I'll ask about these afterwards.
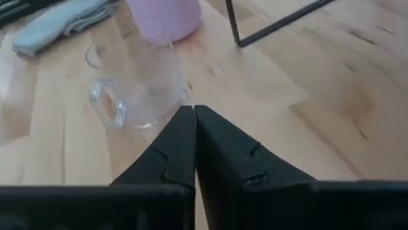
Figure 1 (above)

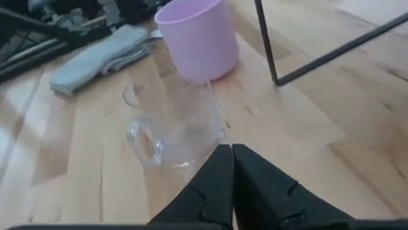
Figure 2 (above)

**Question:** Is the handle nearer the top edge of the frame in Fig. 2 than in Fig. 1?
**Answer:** no

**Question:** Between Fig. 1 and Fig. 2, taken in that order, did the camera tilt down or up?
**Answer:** up

